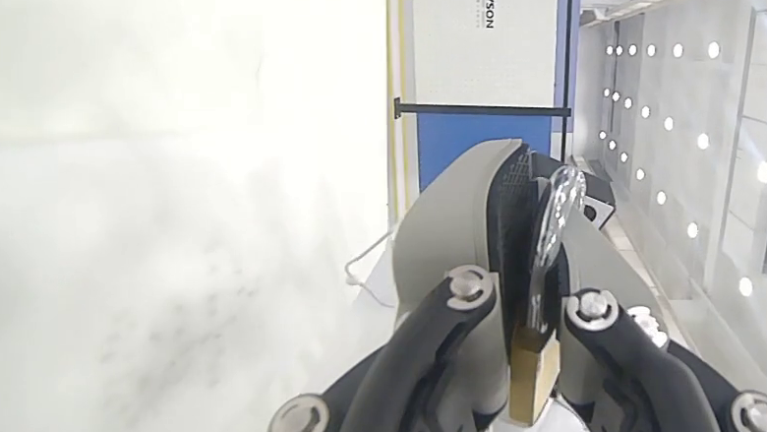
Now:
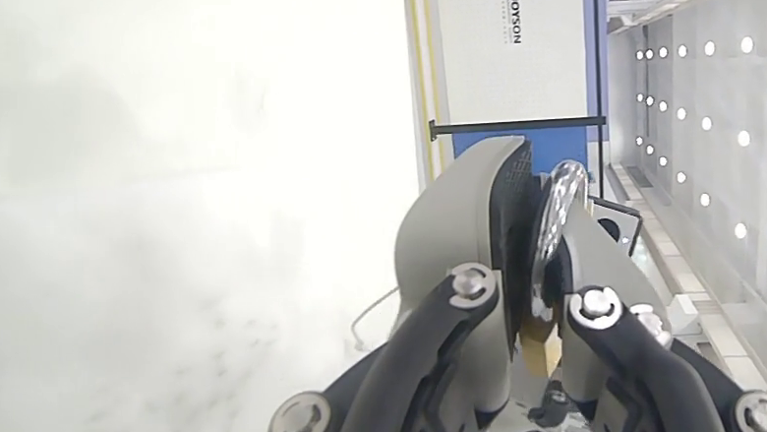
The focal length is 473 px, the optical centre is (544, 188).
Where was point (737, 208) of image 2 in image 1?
[691, 207]
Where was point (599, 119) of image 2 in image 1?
[564, 110]
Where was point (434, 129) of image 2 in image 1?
[398, 106]
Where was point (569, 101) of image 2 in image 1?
[537, 90]
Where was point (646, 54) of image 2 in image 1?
[616, 50]
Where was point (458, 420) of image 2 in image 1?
on the gripper
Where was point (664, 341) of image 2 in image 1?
on the gripper
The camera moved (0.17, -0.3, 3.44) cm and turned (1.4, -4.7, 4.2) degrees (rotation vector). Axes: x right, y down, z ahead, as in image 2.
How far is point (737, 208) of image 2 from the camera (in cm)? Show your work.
Same point in image 1: (691, 207)
Lens distortion: small
Corrected for the turn = (691, 207) rotated by (-1.4, 4.7, -4.2) degrees = (736, 207)
Shift in x = 736 - 737 = -1 px, too small to triangulate
Depth ≈ 603.9 cm
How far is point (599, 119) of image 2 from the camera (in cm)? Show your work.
Same point in image 1: (564, 110)
Lens distortion: small
Corrected for the turn = (564, 110) rotated by (-1.4, 4.7, -4.2) degrees = (598, 119)
Shift in x = 598 - 599 = -1 px, too small to triangulate
Depth ≈ 290.1 cm
